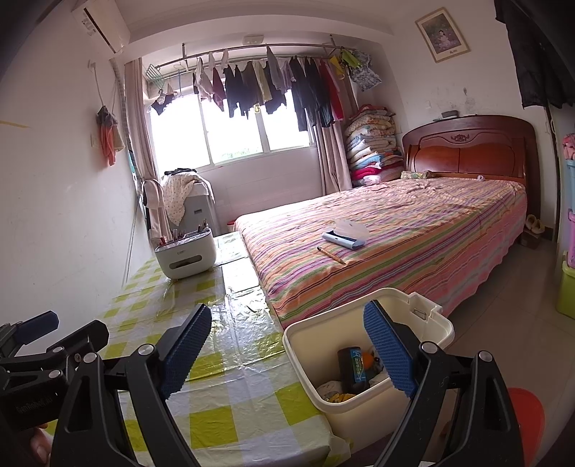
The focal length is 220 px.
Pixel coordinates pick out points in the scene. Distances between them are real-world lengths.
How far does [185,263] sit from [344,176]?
2665 millimetres

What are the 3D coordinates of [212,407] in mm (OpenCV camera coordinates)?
(-92, 200, 205)

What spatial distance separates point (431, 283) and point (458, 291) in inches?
8.63

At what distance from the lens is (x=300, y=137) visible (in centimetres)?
297.6

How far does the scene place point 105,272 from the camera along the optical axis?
867 millimetres

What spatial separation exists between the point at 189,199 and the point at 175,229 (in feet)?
1.13

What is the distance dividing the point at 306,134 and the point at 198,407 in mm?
3336

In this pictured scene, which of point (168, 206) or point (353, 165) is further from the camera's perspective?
point (353, 165)

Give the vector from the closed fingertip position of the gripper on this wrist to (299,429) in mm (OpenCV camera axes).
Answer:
(11, 151, 36)

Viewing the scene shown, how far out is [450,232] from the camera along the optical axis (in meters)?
0.61

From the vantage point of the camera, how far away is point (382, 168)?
94.94 inches

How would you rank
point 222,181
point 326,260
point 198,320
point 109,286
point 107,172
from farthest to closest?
1. point 222,181
2. point 107,172
3. point 109,286
4. point 326,260
5. point 198,320

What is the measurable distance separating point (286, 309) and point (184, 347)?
38.6cm

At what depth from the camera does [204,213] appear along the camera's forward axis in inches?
88.70

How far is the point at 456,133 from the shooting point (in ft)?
4.96

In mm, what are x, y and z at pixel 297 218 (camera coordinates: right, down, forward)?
(50, -139, 1164)

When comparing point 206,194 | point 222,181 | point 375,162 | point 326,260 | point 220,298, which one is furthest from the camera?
point 222,181

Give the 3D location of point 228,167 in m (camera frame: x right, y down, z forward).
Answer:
(-0.792, -1.030, 2.749)

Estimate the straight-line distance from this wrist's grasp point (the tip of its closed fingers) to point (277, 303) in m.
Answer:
0.37

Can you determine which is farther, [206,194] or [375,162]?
[375,162]

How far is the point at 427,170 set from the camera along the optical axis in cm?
183.4

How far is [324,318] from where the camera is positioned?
1.127ft

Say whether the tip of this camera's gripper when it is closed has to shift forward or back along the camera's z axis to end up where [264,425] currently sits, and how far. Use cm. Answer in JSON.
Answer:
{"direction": "forward", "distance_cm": 4.7}

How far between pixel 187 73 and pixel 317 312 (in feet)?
9.49

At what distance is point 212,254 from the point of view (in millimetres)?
685

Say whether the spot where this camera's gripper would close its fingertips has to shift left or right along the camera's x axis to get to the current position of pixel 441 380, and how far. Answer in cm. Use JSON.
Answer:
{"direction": "right", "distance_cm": 5.0}

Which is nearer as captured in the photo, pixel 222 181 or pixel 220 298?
pixel 220 298
